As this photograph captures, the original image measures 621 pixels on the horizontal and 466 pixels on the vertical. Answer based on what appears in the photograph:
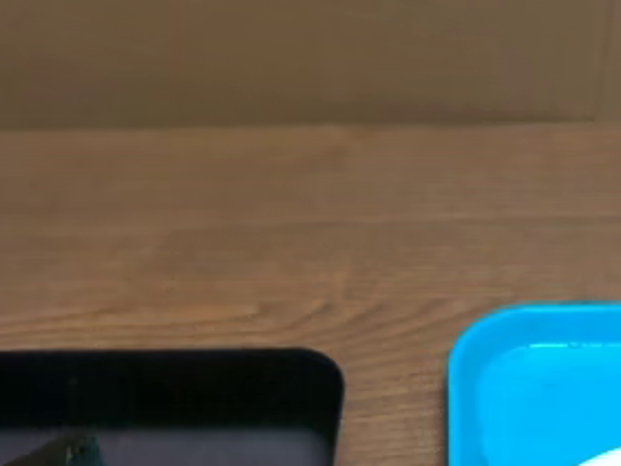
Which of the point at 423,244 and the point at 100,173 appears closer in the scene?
the point at 423,244

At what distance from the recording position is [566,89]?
22.71 inches

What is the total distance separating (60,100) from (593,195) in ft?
1.55

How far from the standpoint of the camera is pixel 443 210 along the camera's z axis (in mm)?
480

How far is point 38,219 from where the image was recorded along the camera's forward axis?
1.721ft

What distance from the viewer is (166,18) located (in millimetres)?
619

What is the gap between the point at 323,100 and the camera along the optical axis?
63.0 centimetres

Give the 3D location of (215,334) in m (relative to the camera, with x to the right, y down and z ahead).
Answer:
(-0.047, 0.053, 0.395)

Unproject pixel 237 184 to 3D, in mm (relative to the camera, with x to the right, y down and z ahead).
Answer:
(-50, -36, 543)

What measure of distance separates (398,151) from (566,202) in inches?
5.82

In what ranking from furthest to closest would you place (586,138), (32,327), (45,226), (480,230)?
(586,138)
(45,226)
(480,230)
(32,327)

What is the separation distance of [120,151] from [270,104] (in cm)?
12.8

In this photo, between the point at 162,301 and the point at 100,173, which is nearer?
the point at 162,301

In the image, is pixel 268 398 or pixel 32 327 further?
pixel 32 327

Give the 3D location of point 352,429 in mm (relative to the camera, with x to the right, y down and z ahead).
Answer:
(20, 87, 324)

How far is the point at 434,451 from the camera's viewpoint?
306mm

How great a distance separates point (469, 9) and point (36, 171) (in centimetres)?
35.6

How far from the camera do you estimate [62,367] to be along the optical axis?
326mm

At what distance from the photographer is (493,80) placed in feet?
1.92

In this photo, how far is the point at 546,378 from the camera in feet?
1.08

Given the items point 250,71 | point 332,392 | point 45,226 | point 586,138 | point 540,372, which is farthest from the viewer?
point 250,71

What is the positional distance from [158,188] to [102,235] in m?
0.07

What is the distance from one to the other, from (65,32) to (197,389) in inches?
16.87
